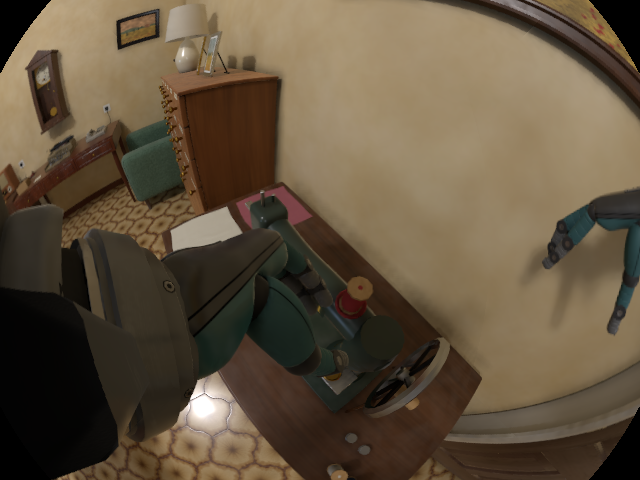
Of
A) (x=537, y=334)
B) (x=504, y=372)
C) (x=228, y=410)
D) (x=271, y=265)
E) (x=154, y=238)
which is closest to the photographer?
(x=271, y=265)

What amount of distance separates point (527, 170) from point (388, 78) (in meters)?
0.305

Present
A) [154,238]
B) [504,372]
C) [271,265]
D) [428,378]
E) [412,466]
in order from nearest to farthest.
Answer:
[271,265], [428,378], [412,466], [504,372], [154,238]

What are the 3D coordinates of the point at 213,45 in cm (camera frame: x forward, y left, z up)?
(48.0, 37.6, 68.7)

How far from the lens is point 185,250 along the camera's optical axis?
72mm

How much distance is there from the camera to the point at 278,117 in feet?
2.218

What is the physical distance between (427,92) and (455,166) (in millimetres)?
144

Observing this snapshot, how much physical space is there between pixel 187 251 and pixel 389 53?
1.529ft

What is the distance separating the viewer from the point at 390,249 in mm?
549

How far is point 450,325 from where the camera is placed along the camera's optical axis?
47.1 centimetres

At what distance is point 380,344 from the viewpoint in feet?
0.776

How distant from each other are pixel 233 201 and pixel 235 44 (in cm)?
77.9

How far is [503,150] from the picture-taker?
0.237 meters

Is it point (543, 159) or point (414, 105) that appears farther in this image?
point (414, 105)

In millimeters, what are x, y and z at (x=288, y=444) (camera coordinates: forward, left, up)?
(273, 58, -379)

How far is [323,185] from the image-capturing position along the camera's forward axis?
657 mm

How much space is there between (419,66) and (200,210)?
0.971 meters

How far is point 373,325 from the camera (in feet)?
0.828

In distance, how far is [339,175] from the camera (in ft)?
1.904

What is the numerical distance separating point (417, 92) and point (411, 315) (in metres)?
0.492

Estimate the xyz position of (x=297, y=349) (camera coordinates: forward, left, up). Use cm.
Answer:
(9.1, 1.0, -5.0)

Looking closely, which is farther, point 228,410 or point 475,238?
point 228,410

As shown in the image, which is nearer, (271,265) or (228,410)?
(271,265)
